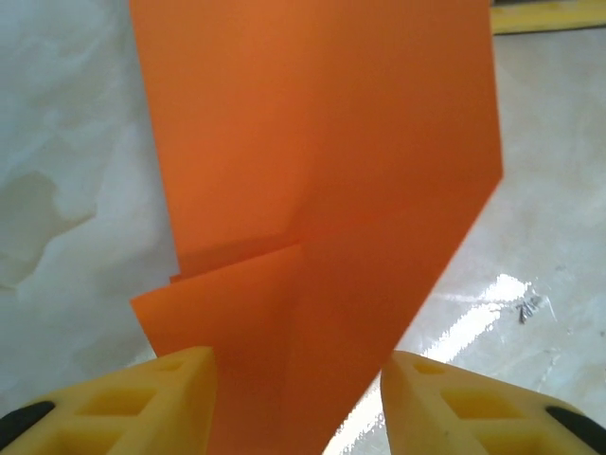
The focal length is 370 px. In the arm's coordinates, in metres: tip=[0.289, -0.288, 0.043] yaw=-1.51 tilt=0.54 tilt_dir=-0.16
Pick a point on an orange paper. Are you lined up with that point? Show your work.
Orange paper: pixel (327, 130)
Where the gripper would land: (287, 340)
Gap right in the image ≈ 0.012 m
Gap up in the image ≈ 0.068 m
Image right, in the arm's axes = (cos(yaw), sin(yaw)) = (cos(-1.51), sin(-1.51)) = (0.061, -0.998)
Image up, in the arm's axes = (-sin(yaw), cos(yaw)) = (0.998, 0.061)
Move = gap right × image right + gap up × image up = 0.012 × (0.061, -0.998) + 0.068 × (0.998, 0.061) = (0.069, -0.008) m
Target = tip + move = (0.289, -0.288) + (0.069, -0.008) = (0.358, -0.296) m
Distance to move = √(0.069² + (-0.008)²) = 0.069 m
Lined up (within 0.02 m)? 0.069 ≥ 0.02, so no
